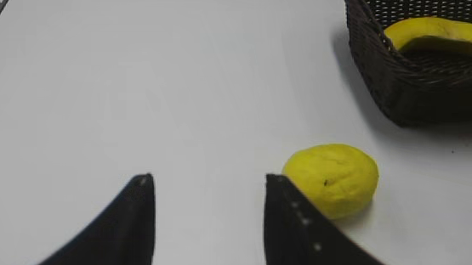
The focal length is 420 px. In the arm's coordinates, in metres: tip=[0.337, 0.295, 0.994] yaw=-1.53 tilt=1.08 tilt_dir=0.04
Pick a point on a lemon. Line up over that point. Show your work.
Lemon: pixel (332, 179)
Going straight down, the gripper lands: below the image
Gap right in the image ≈ 0.109 m
Gap up in the image ≈ 0.128 m
Image right, in the arm's axes = (cos(yaw), sin(yaw)) = (cos(-1.53), sin(-1.53)) = (0.041, -0.999)
Image up, in the arm's axes = (-sin(yaw), cos(yaw)) = (0.999, 0.041)
Move = gap right × image right + gap up × image up = 0.109 × (0.041, -0.999) + 0.128 × (0.999, 0.041) = (0.132, -0.104) m
New position = tip + move = (0.337, 0.295) + (0.132, -0.104) = (0.469, 0.191) m
Distance to move = √(0.132² + (-0.104)²) = 0.168 m
Already lined up (within 0.02 m)? 0.168 ≥ 0.02, so no
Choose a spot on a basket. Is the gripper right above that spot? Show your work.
Basket: pixel (395, 72)
Going straight down, the gripper lands: below the image
Gap right in the image ≈ 0.178 m
Gap up in the image ≈ 0.221 m
Image right, in the arm's axes = (cos(yaw), sin(yaw)) = (cos(-1.53), sin(-1.53)) = (0.041, -0.999)
Image up, in the arm's axes = (-sin(yaw), cos(yaw)) = (0.999, 0.041)
Move = gap right × image right + gap up × image up = 0.178 × (0.041, -0.999) + 0.221 × (0.999, 0.041) = (0.228, -0.169) m
New position = tip + move = (0.337, 0.295) + (0.228, -0.169) = (0.565, 0.126) m
Distance to move = √(0.228² + (-0.169)²) = 0.284 m
Lined up (within 0.02 m)? 0.284 ≥ 0.02, so no
